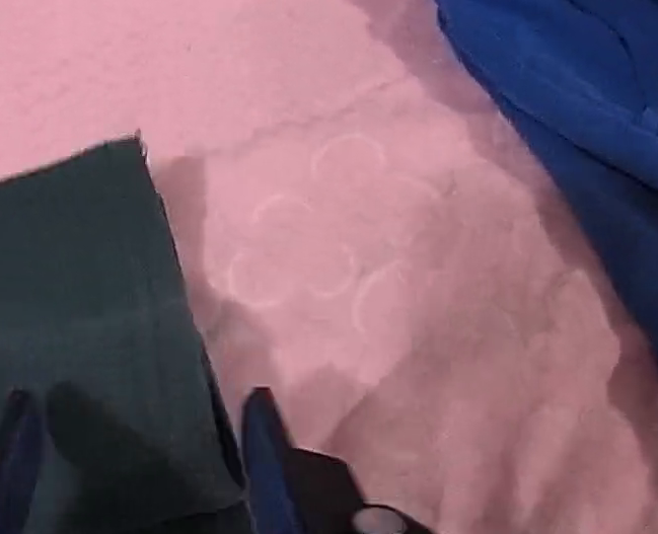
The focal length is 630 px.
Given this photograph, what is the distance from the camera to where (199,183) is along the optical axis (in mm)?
186

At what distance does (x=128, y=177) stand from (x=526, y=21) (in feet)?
0.482

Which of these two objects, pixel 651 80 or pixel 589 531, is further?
pixel 651 80

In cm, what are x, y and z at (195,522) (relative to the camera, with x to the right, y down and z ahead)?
(-2.7, 5.7, 12.9)

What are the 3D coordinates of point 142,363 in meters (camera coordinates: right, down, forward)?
(-0.043, 0.023, 0.139)

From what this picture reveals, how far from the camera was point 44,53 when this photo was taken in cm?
21.1

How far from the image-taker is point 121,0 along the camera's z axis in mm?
228

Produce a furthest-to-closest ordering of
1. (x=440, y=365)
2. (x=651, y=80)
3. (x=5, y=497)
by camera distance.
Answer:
(x=651, y=80) > (x=440, y=365) > (x=5, y=497)

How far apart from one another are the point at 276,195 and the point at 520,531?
11.7 centimetres

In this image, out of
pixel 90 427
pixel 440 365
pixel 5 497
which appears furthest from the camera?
pixel 440 365

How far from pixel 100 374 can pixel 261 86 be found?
0.119 meters

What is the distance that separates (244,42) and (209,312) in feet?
0.371

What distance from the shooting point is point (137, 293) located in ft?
0.483

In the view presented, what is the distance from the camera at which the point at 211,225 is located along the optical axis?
0.585ft

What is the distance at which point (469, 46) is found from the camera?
0.685ft

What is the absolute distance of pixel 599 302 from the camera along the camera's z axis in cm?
17.0

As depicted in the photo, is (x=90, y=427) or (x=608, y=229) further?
(x=608, y=229)

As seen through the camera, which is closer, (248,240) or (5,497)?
(5,497)

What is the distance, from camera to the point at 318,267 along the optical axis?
174 millimetres

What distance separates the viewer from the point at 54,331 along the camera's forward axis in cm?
14.1

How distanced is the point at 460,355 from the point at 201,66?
0.440 ft

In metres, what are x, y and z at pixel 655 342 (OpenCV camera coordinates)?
(0.095, 0.021, 0.160)

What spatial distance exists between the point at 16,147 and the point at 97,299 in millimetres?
80
